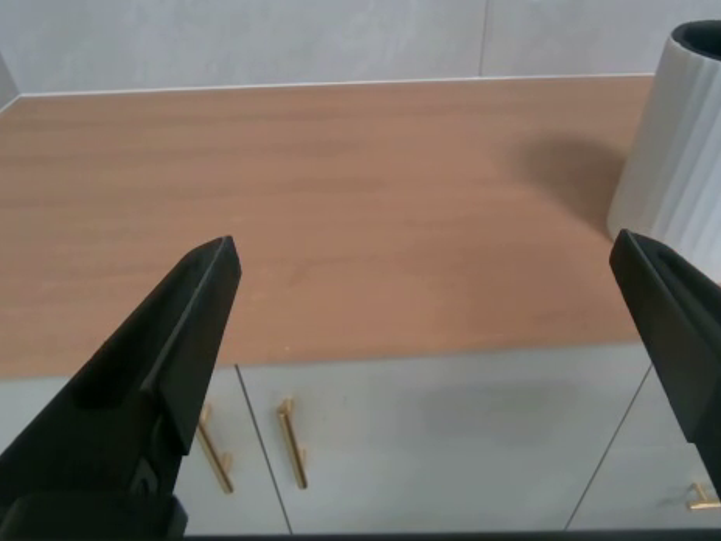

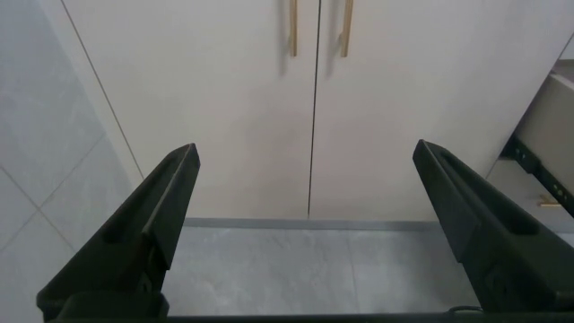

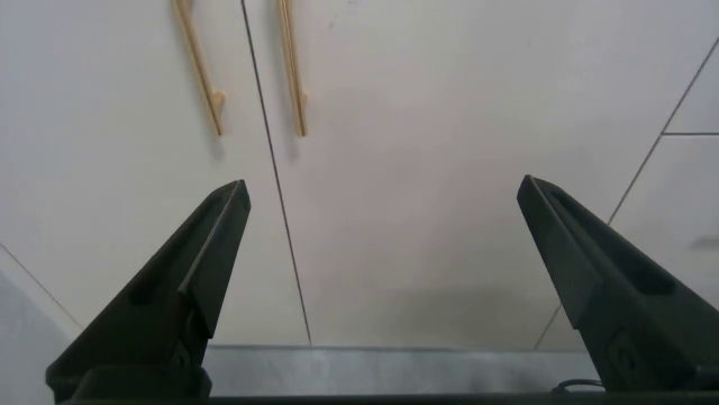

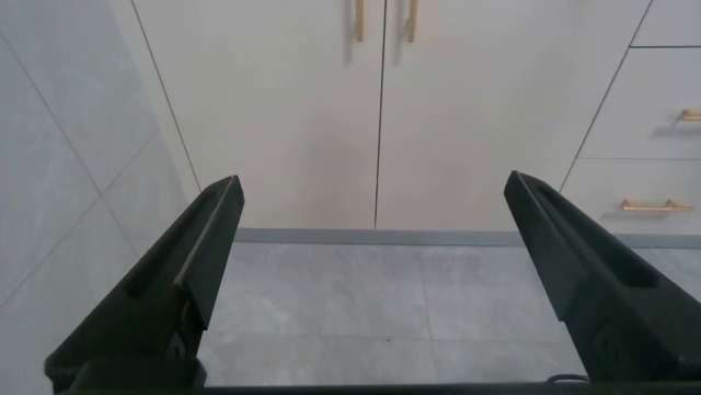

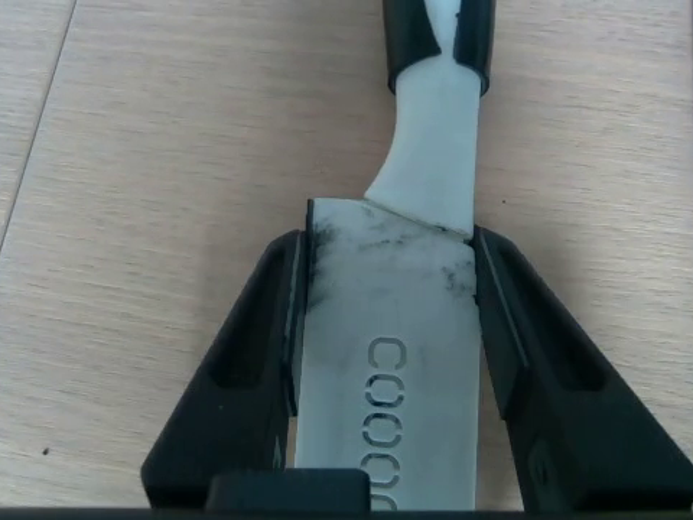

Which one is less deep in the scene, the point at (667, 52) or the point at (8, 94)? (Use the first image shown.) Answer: point at (667, 52)
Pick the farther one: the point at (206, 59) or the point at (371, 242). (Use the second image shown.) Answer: point at (371, 242)
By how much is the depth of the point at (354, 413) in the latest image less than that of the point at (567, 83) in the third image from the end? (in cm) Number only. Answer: 21.2
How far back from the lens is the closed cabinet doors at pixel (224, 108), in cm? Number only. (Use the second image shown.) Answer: 57.8
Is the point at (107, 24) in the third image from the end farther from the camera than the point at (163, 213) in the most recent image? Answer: Yep.
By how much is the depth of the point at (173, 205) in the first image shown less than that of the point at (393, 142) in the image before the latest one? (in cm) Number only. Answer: 14.6
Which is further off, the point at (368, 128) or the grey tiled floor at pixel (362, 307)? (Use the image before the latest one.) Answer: grey tiled floor at pixel (362, 307)
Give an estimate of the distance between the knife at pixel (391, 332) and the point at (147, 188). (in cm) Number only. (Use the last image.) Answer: 9.4
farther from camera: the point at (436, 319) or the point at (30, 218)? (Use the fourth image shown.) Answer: point at (436, 319)
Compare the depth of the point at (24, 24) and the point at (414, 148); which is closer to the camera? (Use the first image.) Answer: point at (414, 148)
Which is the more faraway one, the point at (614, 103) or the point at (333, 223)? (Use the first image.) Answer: point at (614, 103)
